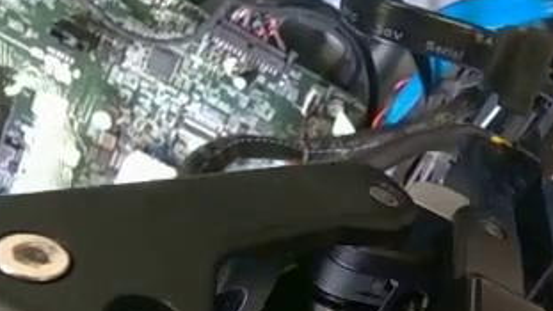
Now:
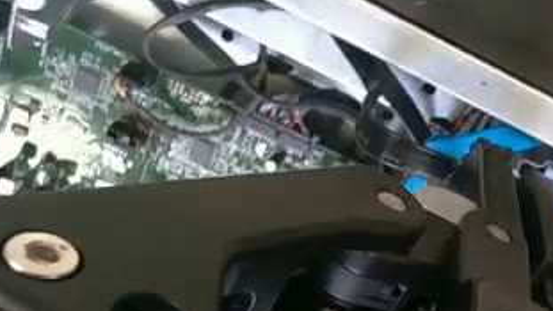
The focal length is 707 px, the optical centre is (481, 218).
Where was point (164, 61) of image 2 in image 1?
out of view
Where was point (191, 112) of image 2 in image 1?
[151, 16]
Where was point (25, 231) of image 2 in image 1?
on the gripper
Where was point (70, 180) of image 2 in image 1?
[7, 90]
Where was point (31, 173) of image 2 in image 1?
out of view
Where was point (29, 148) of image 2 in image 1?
out of view
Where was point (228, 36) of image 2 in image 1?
out of view
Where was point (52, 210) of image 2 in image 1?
on the gripper
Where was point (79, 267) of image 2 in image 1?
on the gripper
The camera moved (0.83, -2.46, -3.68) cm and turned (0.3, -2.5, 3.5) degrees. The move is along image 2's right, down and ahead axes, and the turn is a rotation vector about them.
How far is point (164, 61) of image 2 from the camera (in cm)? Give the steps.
In image 1: out of view, so can't triangulate
Depth ≈ 33.2 cm
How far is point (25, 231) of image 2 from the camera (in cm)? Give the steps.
In image 1: it moves with the camera, so can't triangulate
Depth ≈ 7.2 cm
